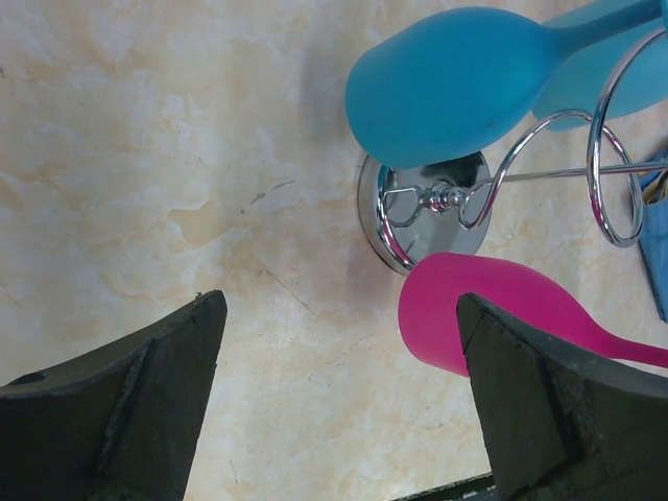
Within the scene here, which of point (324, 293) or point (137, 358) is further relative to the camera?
point (324, 293)

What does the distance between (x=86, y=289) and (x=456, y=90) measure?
24.0 cm

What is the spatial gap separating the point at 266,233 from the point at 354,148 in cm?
10.3

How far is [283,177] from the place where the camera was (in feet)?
1.011

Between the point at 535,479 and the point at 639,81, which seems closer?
the point at 535,479

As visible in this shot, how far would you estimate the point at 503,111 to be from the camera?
18.9 cm

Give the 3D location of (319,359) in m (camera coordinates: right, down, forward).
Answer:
(-0.016, 0.089, 0.333)

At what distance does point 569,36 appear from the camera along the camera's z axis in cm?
16.8

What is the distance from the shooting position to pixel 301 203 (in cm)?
31.7

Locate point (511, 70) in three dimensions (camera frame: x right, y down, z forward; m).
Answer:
(0.075, -0.079, 0.177)

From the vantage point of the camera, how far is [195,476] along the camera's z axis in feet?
0.947

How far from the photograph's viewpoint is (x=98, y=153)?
247mm

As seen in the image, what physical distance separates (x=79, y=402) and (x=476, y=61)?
19.0cm

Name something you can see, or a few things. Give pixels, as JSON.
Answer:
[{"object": "pink glass", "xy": [490, 286]}]

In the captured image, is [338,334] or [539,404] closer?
[539,404]

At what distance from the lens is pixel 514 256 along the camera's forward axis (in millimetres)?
447

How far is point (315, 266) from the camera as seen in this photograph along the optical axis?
0.326m

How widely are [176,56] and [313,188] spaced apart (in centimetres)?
12.9
